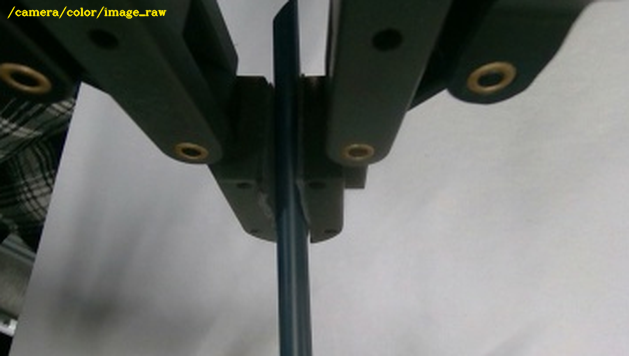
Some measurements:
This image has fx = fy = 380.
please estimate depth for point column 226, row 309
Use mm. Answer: 248 millimetres or so.
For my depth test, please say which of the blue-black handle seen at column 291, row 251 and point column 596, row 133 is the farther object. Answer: The more distant is point column 596, row 133.
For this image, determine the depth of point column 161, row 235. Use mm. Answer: Close to 226 millimetres.
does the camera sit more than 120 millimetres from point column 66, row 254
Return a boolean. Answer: True
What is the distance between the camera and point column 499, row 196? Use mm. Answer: I'd say 185 millimetres.
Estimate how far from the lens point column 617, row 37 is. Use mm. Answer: Looks like 146 millimetres.
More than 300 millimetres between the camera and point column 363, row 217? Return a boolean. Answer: False
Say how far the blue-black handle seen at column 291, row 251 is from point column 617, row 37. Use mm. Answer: They're about 152 millimetres apart.
